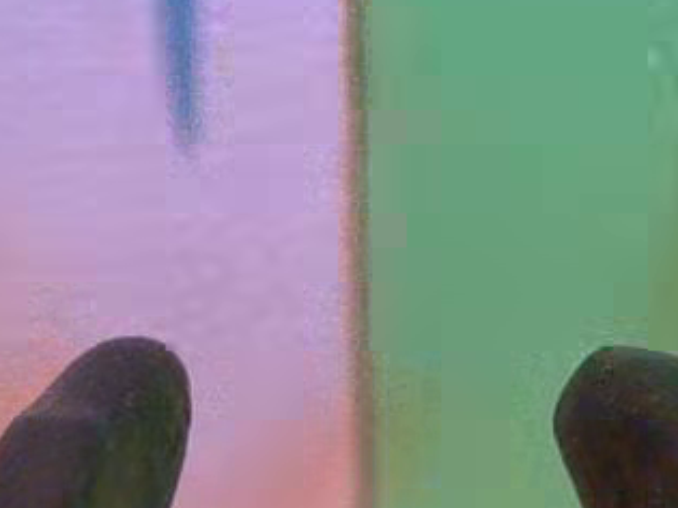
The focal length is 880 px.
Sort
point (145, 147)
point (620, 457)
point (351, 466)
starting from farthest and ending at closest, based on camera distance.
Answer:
point (351, 466)
point (145, 147)
point (620, 457)

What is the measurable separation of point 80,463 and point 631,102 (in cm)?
12.5

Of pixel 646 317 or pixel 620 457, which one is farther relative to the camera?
pixel 646 317

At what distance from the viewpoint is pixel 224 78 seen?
138mm

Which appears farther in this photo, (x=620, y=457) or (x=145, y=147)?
(x=145, y=147)

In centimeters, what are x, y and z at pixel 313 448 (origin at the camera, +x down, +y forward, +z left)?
(3.9, 17.3, 0.5)

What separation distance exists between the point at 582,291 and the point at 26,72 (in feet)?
0.36

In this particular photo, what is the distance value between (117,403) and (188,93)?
0.232 feet

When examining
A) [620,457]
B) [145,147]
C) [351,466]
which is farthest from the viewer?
[351,466]

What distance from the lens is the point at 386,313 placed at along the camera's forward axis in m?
0.16

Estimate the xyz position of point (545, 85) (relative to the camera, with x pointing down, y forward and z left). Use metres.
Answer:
(-0.029, 0.154, -0.035)

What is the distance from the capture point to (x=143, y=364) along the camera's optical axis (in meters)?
0.09

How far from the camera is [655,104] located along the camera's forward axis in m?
0.16

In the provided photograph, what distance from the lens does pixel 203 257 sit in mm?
151

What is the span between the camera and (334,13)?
139 mm

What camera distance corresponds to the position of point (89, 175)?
0.14 metres

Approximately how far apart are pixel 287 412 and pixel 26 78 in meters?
0.08

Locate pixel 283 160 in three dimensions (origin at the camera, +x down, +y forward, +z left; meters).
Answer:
(-0.015, 0.147, 0.009)

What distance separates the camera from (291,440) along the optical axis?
17.0 centimetres

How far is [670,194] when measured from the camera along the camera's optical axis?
0.17m

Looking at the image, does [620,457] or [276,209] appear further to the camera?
[276,209]

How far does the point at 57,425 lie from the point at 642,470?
0.06 m

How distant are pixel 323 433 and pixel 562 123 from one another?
0.241 feet
